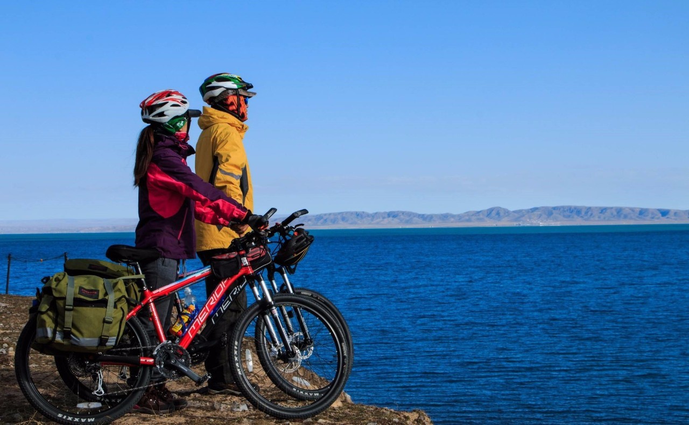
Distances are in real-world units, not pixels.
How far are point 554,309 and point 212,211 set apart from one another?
3735cm

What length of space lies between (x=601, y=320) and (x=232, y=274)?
33.0m

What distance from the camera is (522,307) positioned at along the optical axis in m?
40.7

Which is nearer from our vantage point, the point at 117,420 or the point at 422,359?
the point at 117,420

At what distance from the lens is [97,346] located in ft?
16.0

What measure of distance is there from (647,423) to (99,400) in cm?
1568

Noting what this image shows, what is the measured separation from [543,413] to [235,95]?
1432 centimetres

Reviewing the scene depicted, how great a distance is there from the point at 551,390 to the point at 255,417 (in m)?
16.4

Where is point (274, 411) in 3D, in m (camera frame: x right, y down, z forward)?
(-0.50, 1.43, 5.22)

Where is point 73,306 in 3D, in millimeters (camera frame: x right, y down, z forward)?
(-1786, 619, 4789)

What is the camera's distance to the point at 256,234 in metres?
5.29

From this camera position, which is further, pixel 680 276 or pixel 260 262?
pixel 680 276

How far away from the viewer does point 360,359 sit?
901 inches

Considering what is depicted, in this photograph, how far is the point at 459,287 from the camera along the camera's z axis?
174 feet

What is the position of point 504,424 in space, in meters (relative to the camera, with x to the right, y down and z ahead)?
(3.64, 4.83, 16.58)

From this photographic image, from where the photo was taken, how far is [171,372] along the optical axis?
17.2ft

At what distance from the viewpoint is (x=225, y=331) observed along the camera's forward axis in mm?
5707

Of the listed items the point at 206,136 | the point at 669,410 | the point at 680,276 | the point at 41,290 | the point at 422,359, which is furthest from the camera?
the point at 680,276

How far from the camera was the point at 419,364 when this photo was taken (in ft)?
74.9

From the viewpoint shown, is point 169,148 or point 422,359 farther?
point 422,359

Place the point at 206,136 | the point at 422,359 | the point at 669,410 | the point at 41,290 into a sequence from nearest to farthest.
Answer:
the point at 41,290 < the point at 206,136 < the point at 669,410 < the point at 422,359

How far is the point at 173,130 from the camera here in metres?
5.48

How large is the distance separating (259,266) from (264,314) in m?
0.35
